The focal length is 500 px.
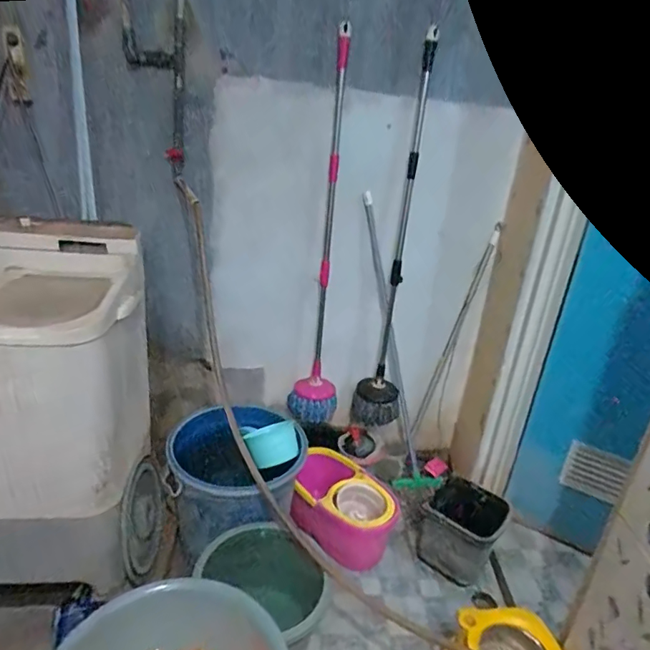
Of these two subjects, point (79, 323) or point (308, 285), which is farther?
point (308, 285)

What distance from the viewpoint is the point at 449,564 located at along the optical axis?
165.3cm

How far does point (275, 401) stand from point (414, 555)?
0.833 metres

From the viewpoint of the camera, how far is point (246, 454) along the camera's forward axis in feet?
5.801

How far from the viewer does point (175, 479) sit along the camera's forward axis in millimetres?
1478

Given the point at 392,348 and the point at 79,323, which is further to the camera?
the point at 392,348

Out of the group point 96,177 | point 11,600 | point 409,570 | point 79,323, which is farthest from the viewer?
point 96,177

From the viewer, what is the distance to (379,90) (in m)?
1.640

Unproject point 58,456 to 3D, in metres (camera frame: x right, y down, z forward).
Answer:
(-0.626, 0.308, 1.164)

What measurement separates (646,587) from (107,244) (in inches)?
58.20

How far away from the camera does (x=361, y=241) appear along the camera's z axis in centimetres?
186.9

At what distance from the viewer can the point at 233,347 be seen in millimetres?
2007

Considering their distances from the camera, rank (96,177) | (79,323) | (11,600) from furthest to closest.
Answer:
(96,177)
(11,600)
(79,323)

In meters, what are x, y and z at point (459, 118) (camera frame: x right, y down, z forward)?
(0.441, -0.678, 1.627)

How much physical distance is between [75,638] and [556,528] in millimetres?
1624

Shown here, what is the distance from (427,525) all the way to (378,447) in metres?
0.434

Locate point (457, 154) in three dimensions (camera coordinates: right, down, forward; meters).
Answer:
(0.460, -0.595, 1.727)

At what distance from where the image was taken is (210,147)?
1645 millimetres

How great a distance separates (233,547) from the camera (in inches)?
54.05

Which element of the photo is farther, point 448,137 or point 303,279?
point 303,279

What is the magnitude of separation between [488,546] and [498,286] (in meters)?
0.934

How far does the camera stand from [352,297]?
1912 mm

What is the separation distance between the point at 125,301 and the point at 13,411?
0.337 meters
